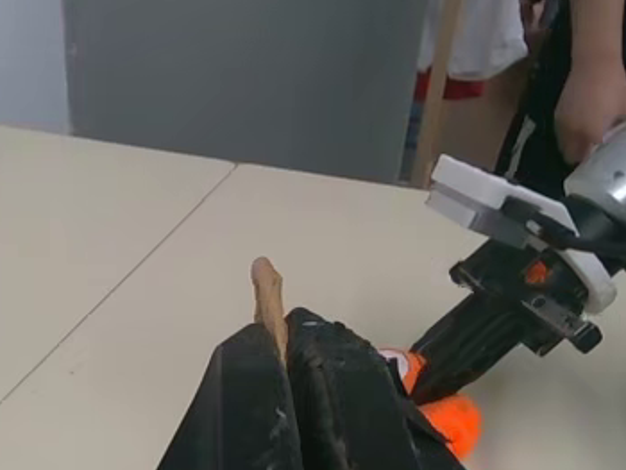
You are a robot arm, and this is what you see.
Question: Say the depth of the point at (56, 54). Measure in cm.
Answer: 94.9

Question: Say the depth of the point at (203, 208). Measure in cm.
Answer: 60.4

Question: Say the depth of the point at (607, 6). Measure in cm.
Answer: 87.8

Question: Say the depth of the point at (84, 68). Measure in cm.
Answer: 98.6

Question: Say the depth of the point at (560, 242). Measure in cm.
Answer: 33.4

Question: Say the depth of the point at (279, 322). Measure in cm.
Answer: 9.1

